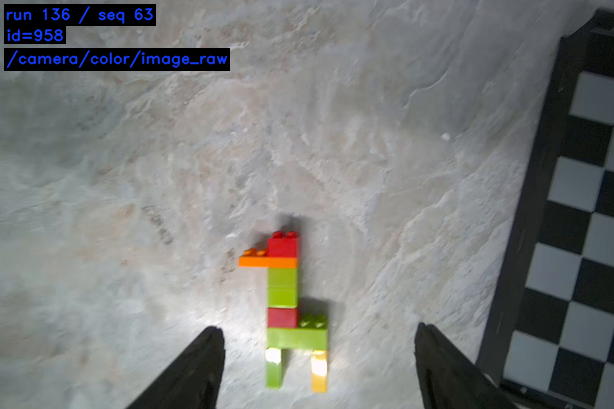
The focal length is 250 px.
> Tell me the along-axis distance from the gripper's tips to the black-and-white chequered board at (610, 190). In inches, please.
6.1
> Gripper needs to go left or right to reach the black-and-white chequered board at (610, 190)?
right
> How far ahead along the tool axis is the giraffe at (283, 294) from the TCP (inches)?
5.2
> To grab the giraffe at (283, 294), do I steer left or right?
left
